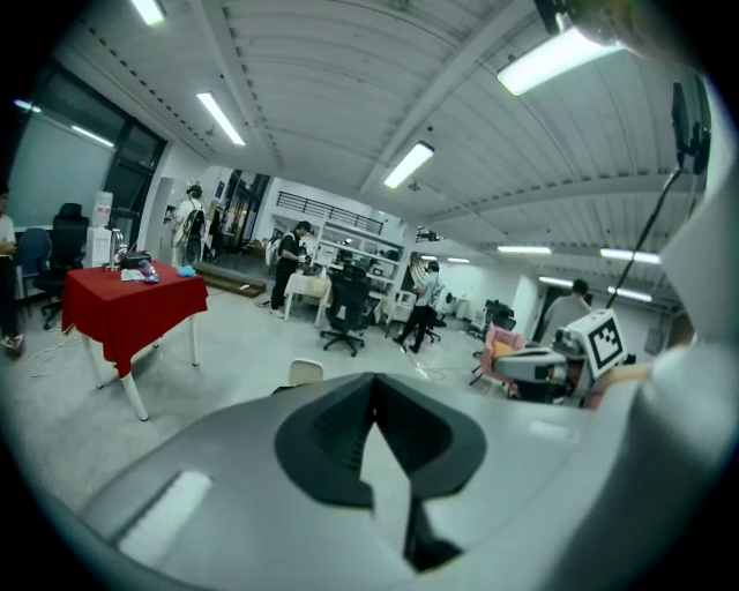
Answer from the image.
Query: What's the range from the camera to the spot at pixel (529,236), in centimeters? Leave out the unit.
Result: 318.2
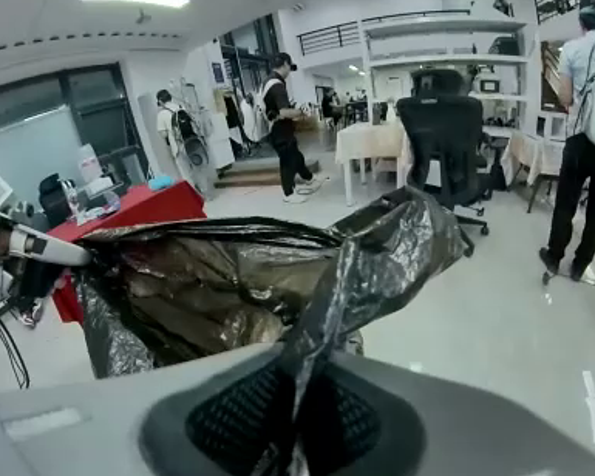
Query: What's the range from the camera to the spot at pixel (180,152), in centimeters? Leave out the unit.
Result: 288.8
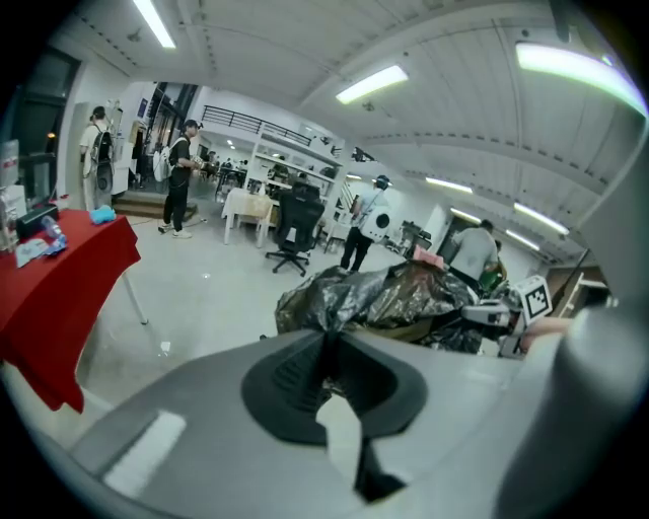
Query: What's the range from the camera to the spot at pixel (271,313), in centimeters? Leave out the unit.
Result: 130.1
